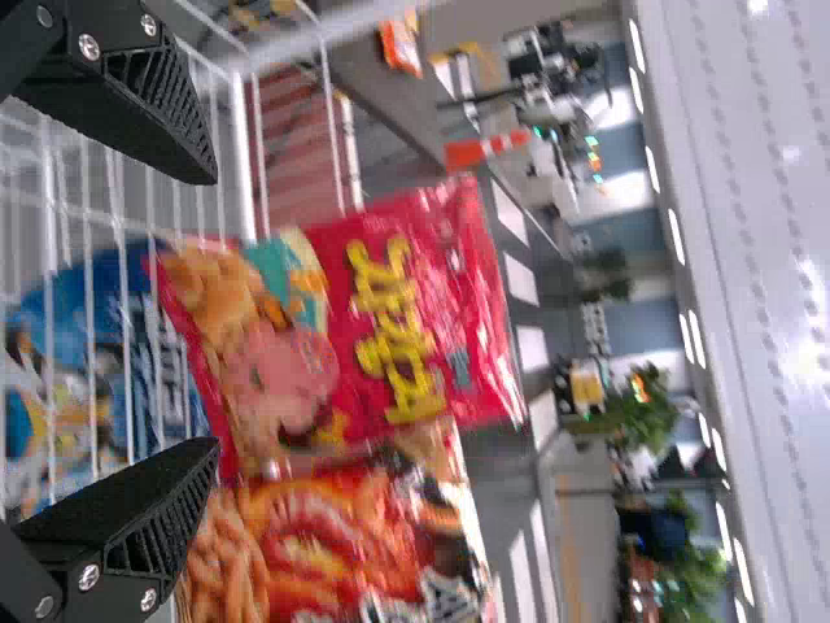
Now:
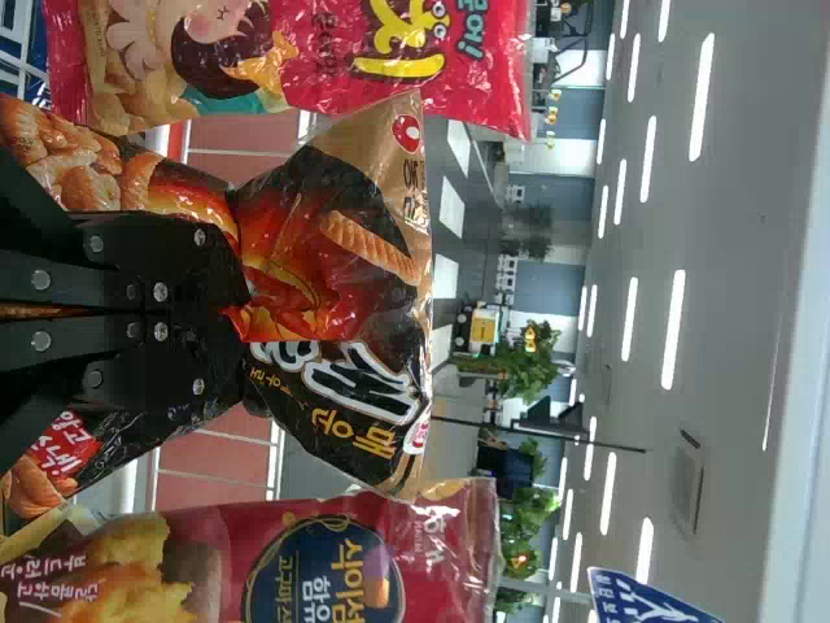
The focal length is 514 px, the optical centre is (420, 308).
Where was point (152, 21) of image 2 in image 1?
[264, 423]
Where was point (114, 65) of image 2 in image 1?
[247, 447]
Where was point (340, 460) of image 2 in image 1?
out of view
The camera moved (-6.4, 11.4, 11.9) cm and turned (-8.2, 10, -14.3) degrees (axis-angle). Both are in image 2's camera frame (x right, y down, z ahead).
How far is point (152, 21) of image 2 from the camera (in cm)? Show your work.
Same point in image 1: (264, 423)
Lens distortion: small
With the camera's turn undone = (264, 423) rotated by (8.2, -10, 14.3) degrees = (147, 298)
Parallax in y = 298 - 21 = 277 px
Pixels from centre = 298 - 308 = -10 px
Depth = (focal length · move down - pixels from centre · move ahead) / parallax = (514 · 11.4 - (-10) · 11.9) / 277 = (5859.6 - (-119)) / 277 = 5978.6 / 277 = 21.6 cm
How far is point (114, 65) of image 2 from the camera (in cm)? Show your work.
Same point in image 1: (247, 447)
Lens distortion: small
With the camera's turn undone = (247, 447) rotated by (8.2, -10, 14.3) degrees = (123, 318)
Parallax in y = 318 - 65 = 253 px
Pixels from centre = 318 - 308 = 10 px
Depth = (focal length · move down - pixels from centre · move ahead) / parallax = (514 · 11.4 - 10 · 11.9) / 253 = (5859.6 - 119) / 253 = 5740.6 / 253 = 22.7 cm
